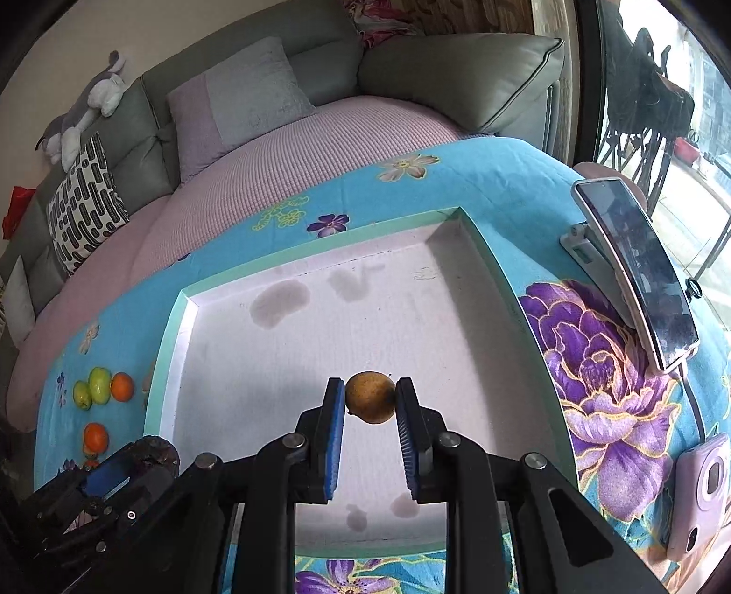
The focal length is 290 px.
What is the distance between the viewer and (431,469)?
6.9 cm

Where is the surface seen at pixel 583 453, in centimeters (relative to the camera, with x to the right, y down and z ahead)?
(13.2, 9.2, 11.5)

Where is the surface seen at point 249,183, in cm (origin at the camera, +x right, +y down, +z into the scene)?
(-19.8, -19.8, 43.8)

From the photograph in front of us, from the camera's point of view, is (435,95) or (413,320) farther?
(435,95)

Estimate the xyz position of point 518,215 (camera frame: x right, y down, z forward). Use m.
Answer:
(0.148, -0.081, 0.242)

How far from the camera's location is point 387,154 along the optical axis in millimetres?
409

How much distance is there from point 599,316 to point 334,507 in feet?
0.732

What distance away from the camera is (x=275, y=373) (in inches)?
8.06

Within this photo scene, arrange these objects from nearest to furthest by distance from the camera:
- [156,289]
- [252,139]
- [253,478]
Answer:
[253,478] < [156,289] < [252,139]

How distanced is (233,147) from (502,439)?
0.781 metres

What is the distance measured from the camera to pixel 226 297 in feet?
0.888

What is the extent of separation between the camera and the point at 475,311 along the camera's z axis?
7.67 inches

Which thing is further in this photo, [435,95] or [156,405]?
[435,95]

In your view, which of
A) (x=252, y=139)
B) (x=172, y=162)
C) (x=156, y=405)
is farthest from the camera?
(x=172, y=162)

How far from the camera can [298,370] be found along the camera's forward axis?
20.2cm

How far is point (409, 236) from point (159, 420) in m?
0.275

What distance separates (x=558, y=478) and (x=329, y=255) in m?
0.233

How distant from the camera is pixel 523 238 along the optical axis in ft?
0.734

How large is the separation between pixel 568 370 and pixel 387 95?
0.724 meters

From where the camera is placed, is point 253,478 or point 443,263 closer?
point 253,478

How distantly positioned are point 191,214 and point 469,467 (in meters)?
0.558

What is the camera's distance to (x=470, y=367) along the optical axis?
0.171 m

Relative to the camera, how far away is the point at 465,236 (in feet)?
0.748
